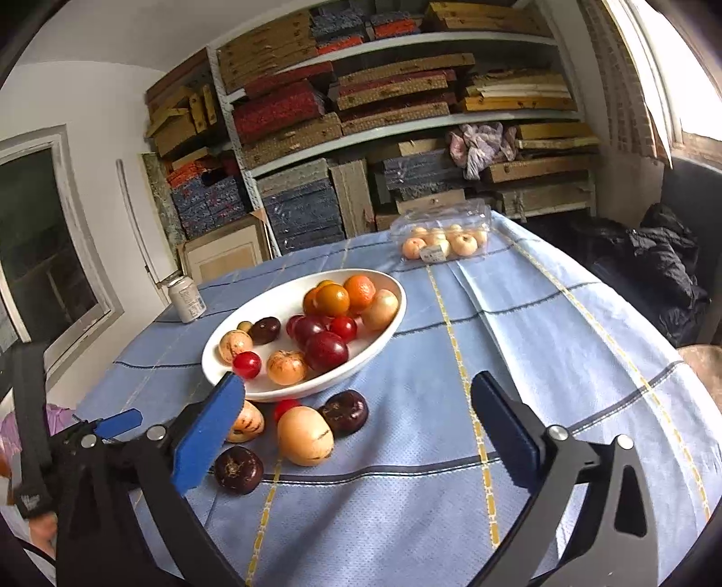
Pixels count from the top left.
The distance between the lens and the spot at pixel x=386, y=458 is 18 centimeters.
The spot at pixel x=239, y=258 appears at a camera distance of 140 centimeters.
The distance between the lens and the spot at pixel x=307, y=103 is 103 centimeters.
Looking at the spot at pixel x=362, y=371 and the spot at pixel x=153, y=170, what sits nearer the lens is the spot at pixel x=362, y=371.
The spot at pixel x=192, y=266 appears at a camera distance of 146 centimeters.
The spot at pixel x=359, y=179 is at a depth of 131 centimeters.
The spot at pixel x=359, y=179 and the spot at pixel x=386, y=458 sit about 134 centimeters from each other.
